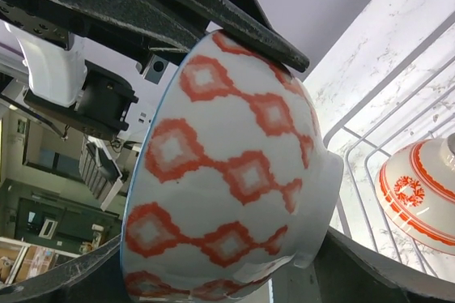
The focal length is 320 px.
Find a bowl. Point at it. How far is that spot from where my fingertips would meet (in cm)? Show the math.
Where the fingertips would meet: pixel (230, 228), depth ≈ 14.9 cm
Bowl: pixel (435, 187), depth ≈ 23.9 cm
Forward = object depth - fingertip depth = 23.9 - 14.9 = 9.0 cm
Right of the fingertips ≈ 15.4 cm
Down from the fingertips ≈ -1.8 cm
Distance = sqrt(forward^2 + right^2 + down^2) = sqrt(9.0^2 + 15.4^2 + (-1.8)^2) = 17.9 cm
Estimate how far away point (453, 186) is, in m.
0.233
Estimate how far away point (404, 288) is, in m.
0.072
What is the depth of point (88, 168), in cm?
100.1
